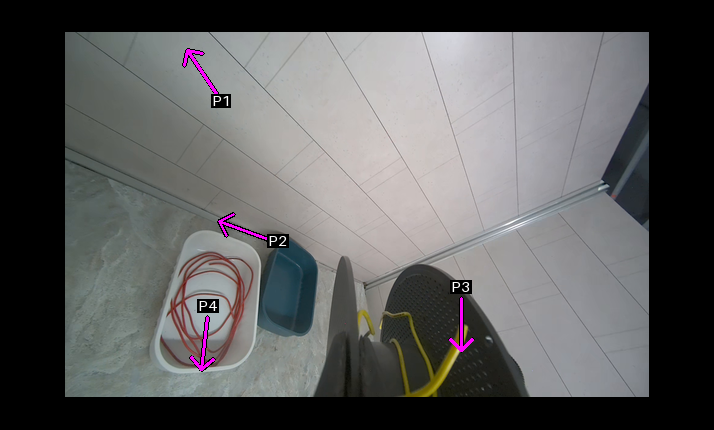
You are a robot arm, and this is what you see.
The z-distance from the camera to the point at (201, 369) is 32.9 cm.
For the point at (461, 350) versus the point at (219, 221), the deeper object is the point at (219, 221).
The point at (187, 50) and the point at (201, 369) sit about 46.4 cm from each other.
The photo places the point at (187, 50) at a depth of 30.4 cm.
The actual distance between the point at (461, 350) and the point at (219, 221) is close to 60.9 cm.
